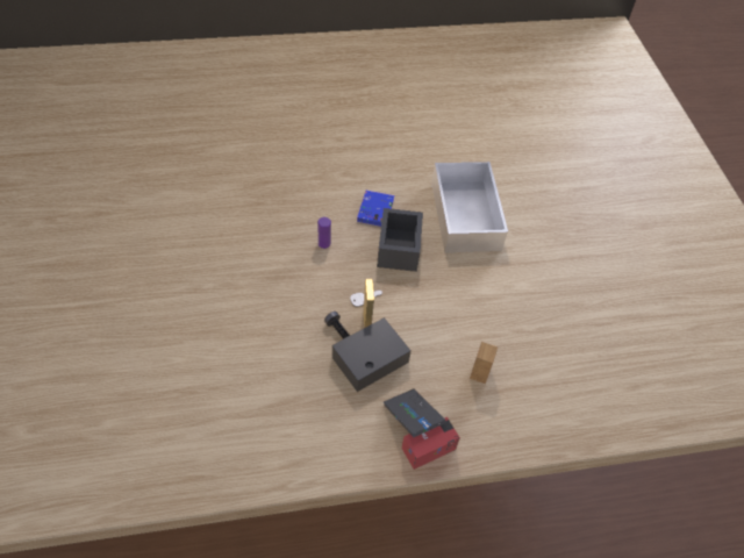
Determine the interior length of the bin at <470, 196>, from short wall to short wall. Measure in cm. 14.0 cm
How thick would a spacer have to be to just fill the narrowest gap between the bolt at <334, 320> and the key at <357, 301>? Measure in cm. 3.2 cm
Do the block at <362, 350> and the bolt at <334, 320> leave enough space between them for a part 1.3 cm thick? No
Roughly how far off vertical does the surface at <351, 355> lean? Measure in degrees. 90 deg
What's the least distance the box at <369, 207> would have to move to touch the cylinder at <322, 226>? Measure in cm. 5.7 cm
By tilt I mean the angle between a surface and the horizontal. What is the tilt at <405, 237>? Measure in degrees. 0 deg
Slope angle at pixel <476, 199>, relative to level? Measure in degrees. 0 deg
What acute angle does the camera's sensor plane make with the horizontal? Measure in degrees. 37 deg
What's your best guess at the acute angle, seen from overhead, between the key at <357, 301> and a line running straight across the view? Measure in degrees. 24 deg
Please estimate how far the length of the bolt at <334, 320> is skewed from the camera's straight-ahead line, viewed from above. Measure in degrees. 39 deg
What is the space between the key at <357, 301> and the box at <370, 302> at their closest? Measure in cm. 0.6 cm
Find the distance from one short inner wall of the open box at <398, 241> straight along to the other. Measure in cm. 6.4 cm
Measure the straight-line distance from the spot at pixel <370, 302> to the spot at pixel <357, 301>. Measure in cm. 7.6 cm
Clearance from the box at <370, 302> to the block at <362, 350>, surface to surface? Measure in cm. 0.9 cm
